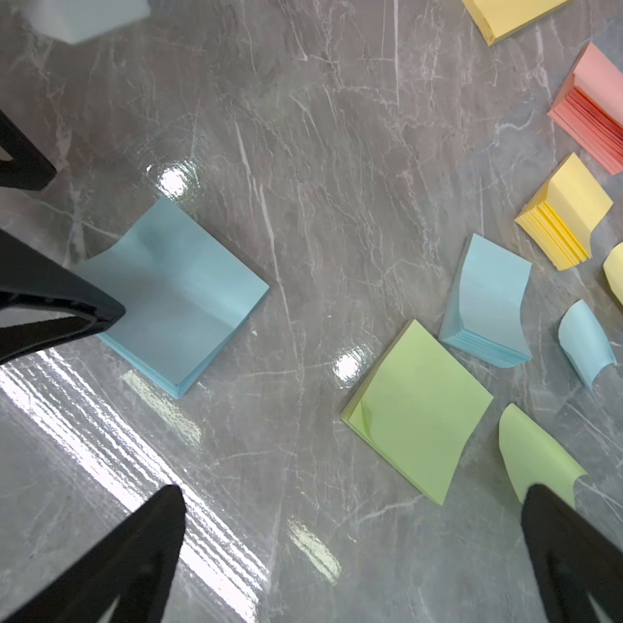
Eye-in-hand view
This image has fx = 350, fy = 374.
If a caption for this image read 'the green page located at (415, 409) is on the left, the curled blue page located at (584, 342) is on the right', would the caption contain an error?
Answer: No
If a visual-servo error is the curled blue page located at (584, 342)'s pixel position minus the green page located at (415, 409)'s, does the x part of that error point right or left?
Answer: Right
